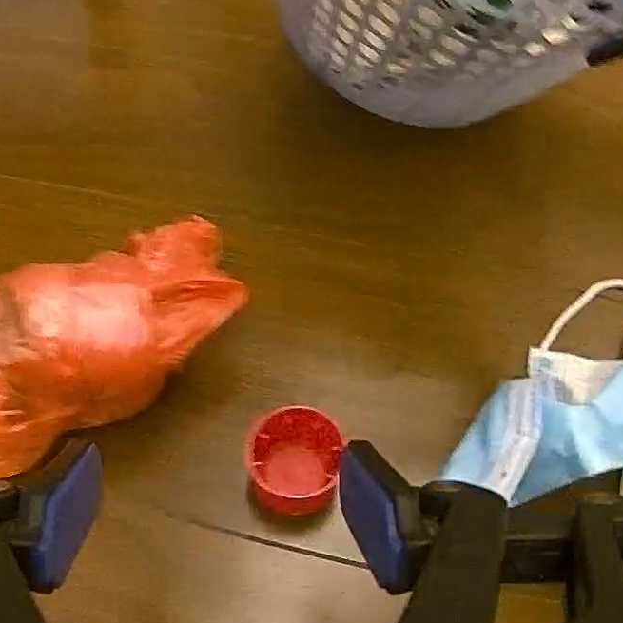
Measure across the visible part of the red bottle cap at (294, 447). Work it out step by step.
Actual span ≈ 4.1 cm
Endpoints: (282, 518), (302, 405)
Span in the image = sqrt((302 - 282)^2 + (518 - 405)^2) = 115 px
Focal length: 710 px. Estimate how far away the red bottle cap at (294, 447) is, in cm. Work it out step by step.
Distance from the camera = focal length * actual span / span in the image = 710 * 4.1 / 115 = 25.3 cm
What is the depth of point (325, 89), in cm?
38.0
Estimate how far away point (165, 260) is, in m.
0.269
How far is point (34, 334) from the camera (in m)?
0.223
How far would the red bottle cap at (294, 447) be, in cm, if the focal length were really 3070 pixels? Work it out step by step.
Distance from the camera = focal length * actual span / span in the image = 3070 * 4.1 / 115 = 109.5 cm
